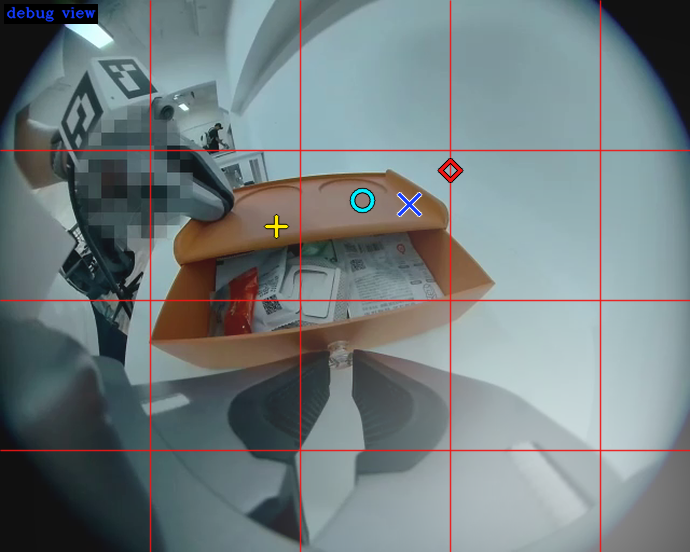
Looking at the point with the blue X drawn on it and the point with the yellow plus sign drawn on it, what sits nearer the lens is the point with the yellow plus sign drawn on it.
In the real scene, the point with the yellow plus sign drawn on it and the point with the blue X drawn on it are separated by 13.4 cm, point to point.
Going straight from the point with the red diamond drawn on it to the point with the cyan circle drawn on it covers 30.5 cm.
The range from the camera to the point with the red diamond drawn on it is 29.7 cm.
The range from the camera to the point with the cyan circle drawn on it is 15.9 cm.
